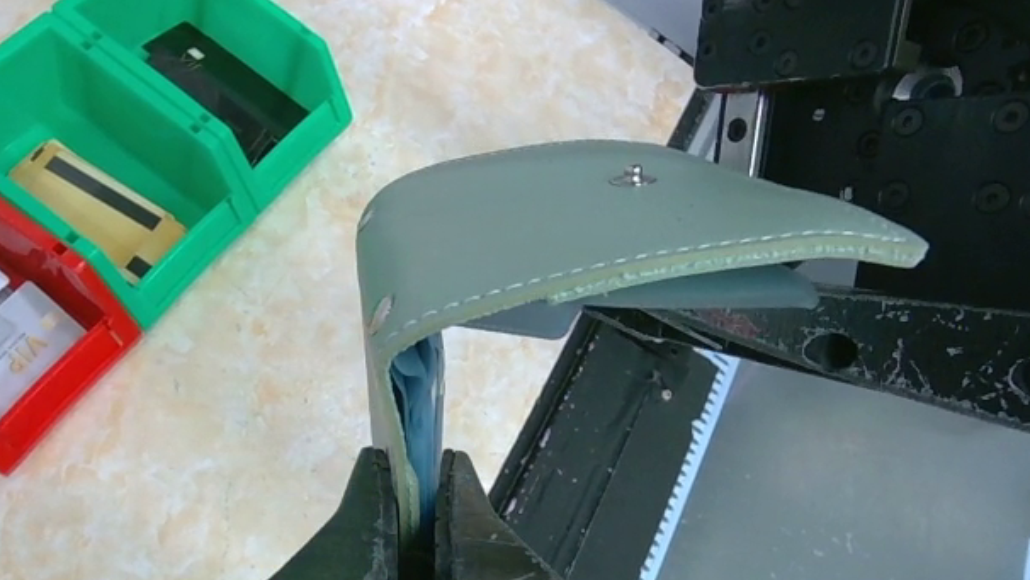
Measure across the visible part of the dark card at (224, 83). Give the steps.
Real size ≈ 12.4 cm
Endpoints: (170, 29), (281, 139)
Size in pixels = √((281 - 170)² + (139 - 29)²) = 156 px
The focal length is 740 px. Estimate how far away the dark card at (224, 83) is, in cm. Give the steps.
Distance from the camera = focal length × real size / size in pixels = 740 × 12.4 / 156 = 58.8 cm
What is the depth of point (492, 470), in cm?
55.4
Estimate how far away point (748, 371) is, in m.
0.656
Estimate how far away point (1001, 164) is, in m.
0.137
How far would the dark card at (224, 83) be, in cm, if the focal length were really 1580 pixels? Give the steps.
Distance from the camera = focal length × real size / size in pixels = 1580 × 12.4 / 156 = 125.6 cm
